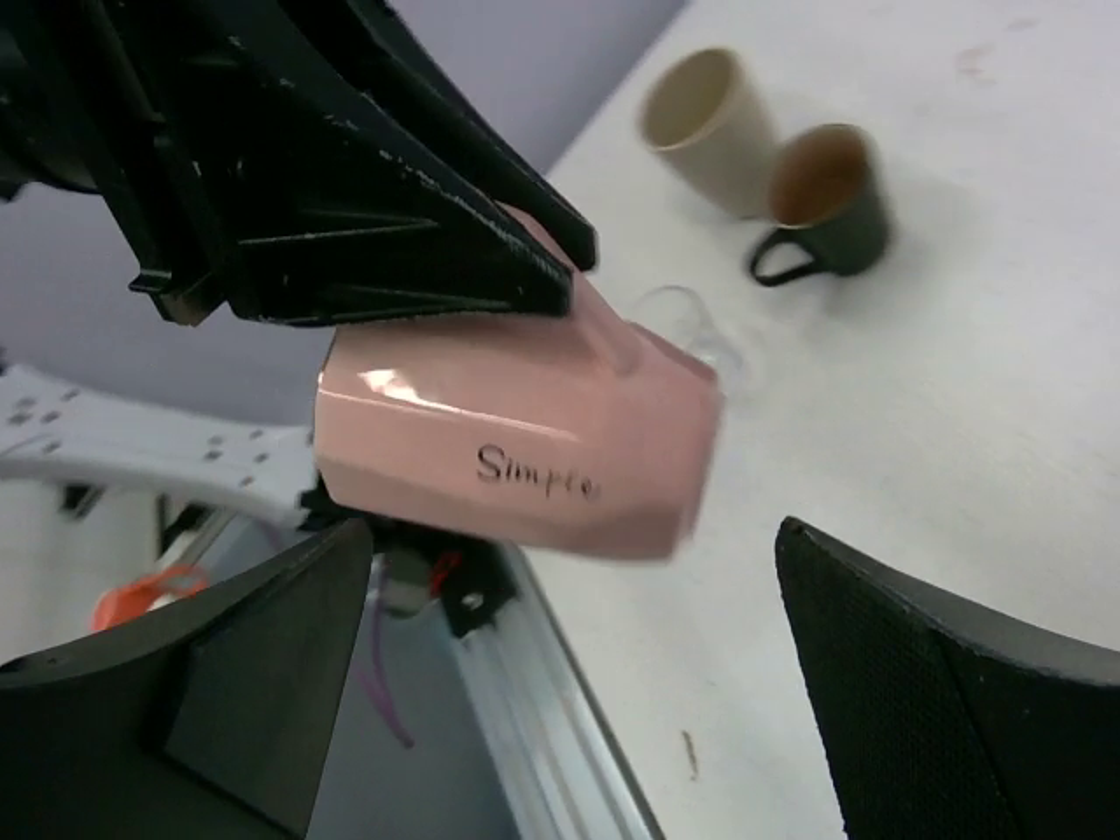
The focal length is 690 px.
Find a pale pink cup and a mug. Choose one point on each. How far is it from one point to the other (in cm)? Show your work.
Pale pink cup: pixel (550, 433), depth ≈ 17.0 cm
Mug: pixel (849, 223), depth ≈ 38.9 cm
Difference across the image ≈ 20.1 cm
Depth difference = 38.9 − 17.0 = 21.9 cm
Distance = √(difference across the image² + depth difference²) = √(20.1² + 21.9²) = 29.7 cm
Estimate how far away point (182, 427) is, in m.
0.455
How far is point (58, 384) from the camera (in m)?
0.427
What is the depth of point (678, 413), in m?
0.177
